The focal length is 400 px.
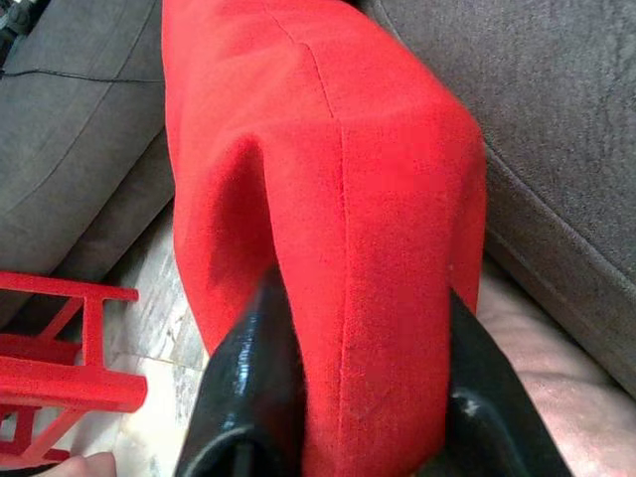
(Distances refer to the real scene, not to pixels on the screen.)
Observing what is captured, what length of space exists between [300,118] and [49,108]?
0.87 m

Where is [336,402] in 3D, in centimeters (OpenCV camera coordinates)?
(0.2, 2.3, 5.5)

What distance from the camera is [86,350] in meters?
0.89

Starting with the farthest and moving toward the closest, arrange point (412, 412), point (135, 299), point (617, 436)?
point (135, 299)
point (617, 436)
point (412, 412)

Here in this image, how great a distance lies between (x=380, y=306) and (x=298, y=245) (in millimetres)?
15

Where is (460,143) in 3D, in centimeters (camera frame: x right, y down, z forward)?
(2.6, -1.7, 7.3)

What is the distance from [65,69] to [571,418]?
2.859ft

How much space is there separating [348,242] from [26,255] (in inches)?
42.48

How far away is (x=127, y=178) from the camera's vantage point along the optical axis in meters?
0.89

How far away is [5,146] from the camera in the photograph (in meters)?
0.79

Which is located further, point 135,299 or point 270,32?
point 135,299

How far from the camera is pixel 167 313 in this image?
0.96 meters

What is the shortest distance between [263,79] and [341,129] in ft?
0.13

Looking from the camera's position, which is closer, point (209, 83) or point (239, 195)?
point (239, 195)

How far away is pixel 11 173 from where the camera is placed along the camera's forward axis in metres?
0.80

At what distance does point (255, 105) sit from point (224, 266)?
3.7 centimetres

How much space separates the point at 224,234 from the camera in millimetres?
84

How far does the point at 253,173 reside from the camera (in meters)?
0.07

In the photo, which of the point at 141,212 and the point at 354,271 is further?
the point at 141,212

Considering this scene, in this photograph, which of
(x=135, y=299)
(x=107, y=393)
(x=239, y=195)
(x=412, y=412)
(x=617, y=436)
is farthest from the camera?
(x=135, y=299)

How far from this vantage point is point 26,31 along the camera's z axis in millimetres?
801

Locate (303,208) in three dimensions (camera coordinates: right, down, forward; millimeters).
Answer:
(-2, -4, 63)

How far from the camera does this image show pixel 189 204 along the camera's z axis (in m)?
0.09
